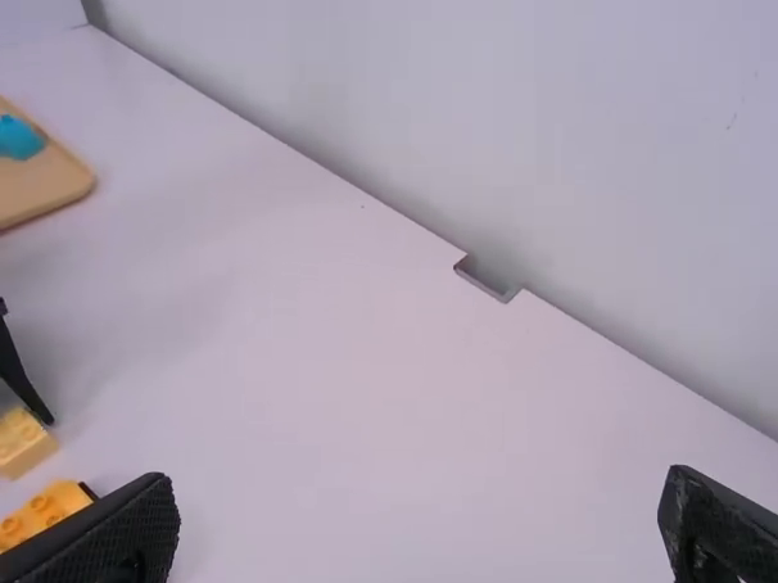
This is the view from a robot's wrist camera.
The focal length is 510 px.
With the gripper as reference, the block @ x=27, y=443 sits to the left.
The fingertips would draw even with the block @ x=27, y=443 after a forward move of 17.8 centimeters.
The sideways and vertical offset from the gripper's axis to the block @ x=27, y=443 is 24.6 centimeters left and 14.0 centimeters down.
